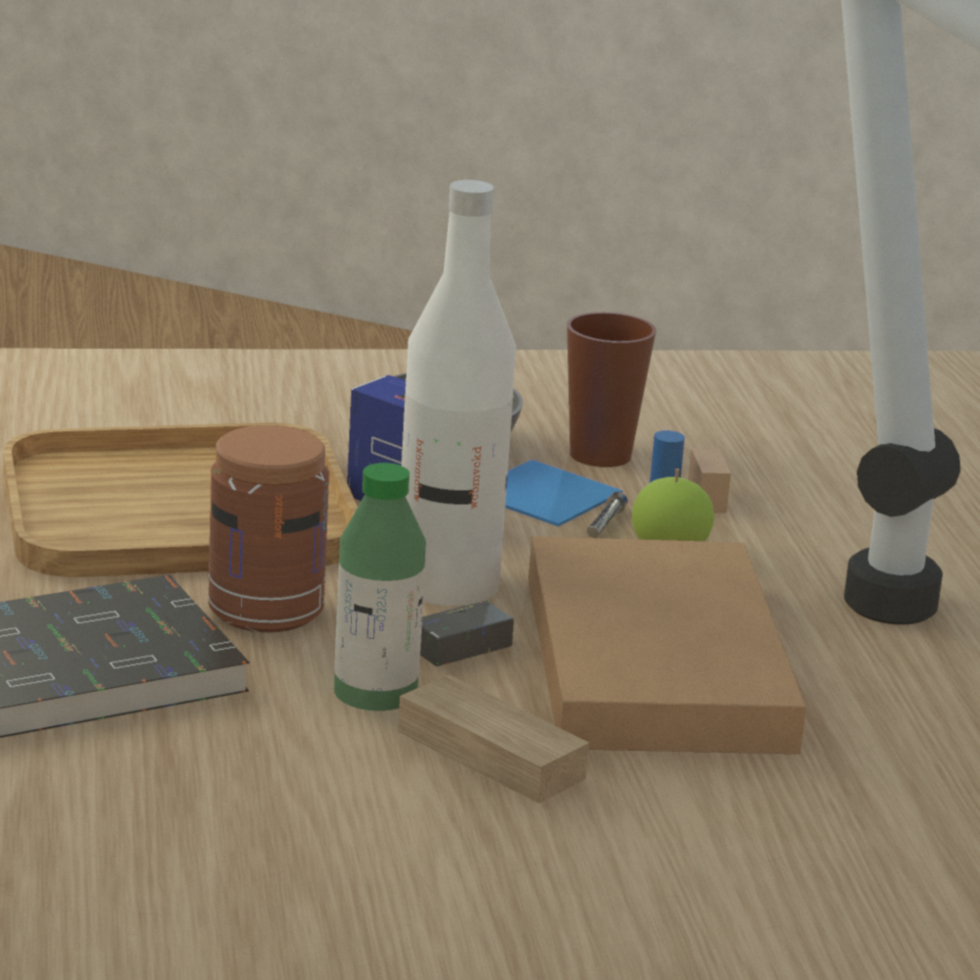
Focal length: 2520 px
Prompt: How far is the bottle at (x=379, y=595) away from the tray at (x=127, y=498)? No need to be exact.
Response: 0.4 m

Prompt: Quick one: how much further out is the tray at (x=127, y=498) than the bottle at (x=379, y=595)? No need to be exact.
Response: 0.3 m

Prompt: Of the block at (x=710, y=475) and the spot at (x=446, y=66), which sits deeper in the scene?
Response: the spot at (x=446, y=66)

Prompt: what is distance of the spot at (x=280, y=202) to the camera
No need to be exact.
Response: 5.0 m

